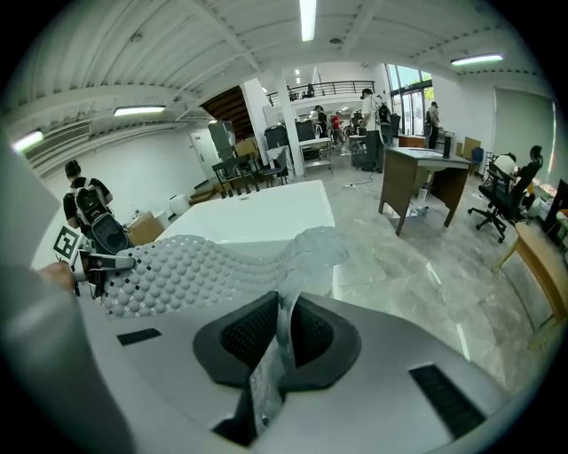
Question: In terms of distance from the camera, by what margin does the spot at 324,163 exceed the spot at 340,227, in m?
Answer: about 1.62 metres

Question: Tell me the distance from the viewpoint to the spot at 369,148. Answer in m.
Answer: about 2.35 metres

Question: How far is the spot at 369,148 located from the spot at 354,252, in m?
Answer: about 2.58 metres

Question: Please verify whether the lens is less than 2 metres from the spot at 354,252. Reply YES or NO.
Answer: YES

